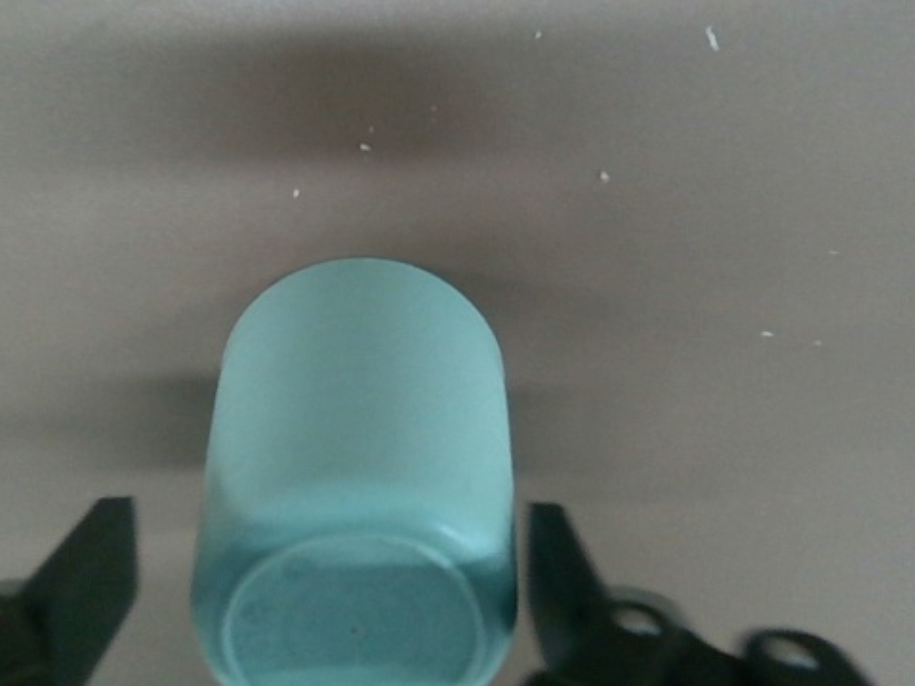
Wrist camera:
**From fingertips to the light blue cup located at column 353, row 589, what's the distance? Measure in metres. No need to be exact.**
approx 0.05 metres

